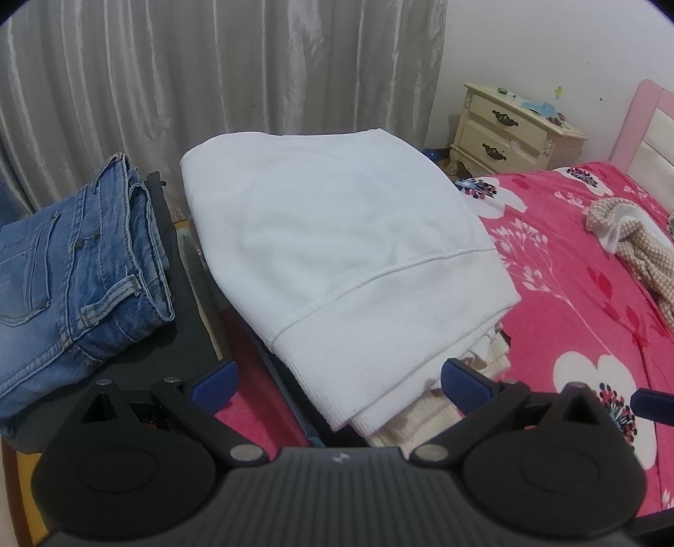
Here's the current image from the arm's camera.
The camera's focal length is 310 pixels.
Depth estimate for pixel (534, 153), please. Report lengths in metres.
1.029m.
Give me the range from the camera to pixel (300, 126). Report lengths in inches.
43.8in.
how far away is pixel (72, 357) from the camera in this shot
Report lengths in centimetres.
16.3cm.
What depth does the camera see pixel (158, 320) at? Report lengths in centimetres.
19.2cm.
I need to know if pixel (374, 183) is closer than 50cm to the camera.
Yes.
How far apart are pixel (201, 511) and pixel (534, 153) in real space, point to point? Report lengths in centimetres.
141.7cm.
